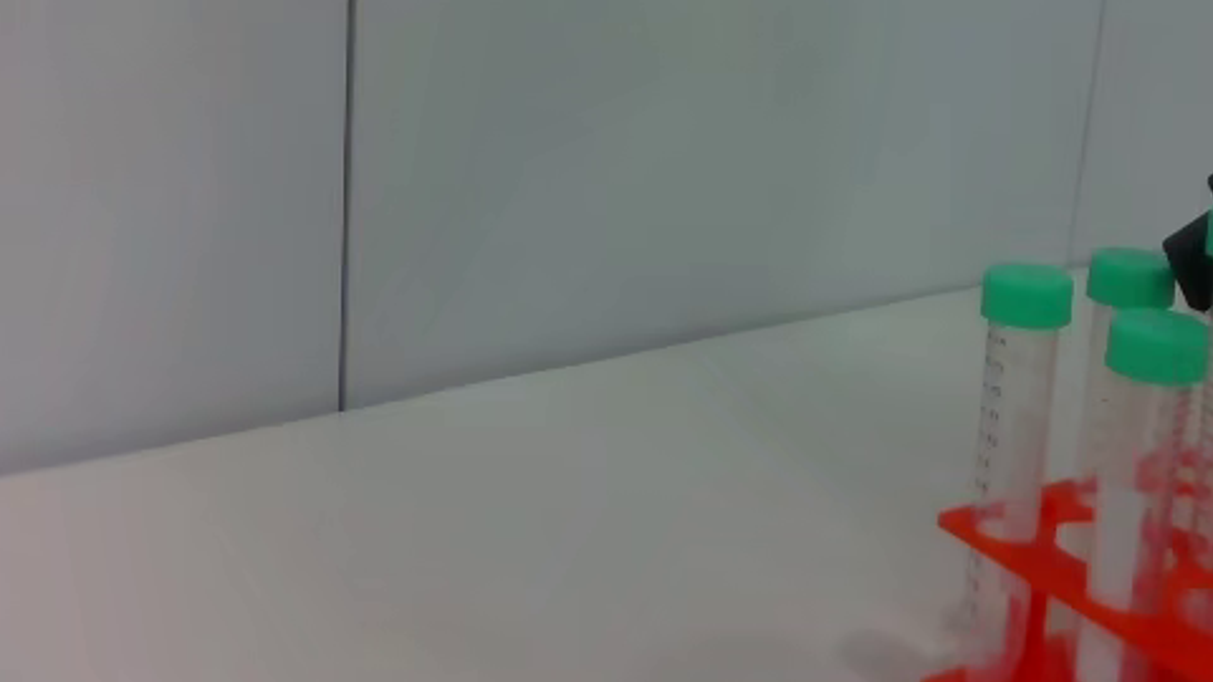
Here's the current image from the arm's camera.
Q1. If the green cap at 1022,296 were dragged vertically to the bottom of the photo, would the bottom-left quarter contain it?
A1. no

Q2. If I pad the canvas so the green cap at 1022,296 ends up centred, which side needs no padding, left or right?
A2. left

